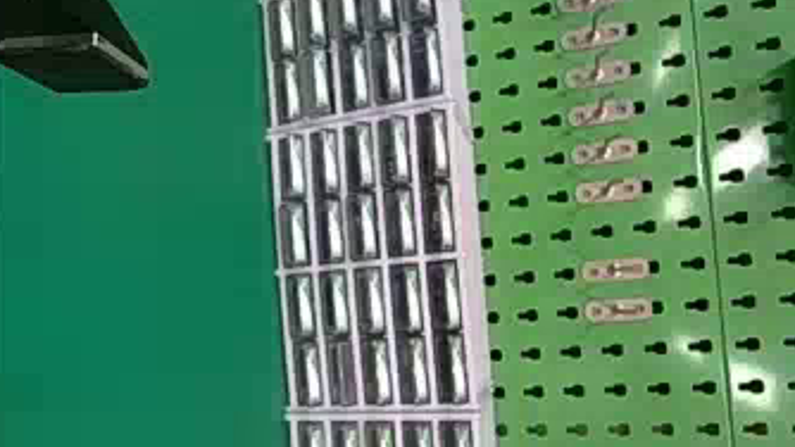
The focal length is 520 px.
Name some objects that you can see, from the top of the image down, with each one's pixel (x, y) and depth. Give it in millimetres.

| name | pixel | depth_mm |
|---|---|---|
| beige metal hook plate | [586, 36] | 650 |
| beige metal hook plate | [610, 72] | 642 |
| beige metal hook plate | [605, 112] | 642 |
| beige metal hook plate | [608, 150] | 642 |
| beige metal hook plate | [620, 189] | 638 |
| beige metal hook plate | [605, 269] | 643 |
| beige metal hook plate | [598, 310] | 645 |

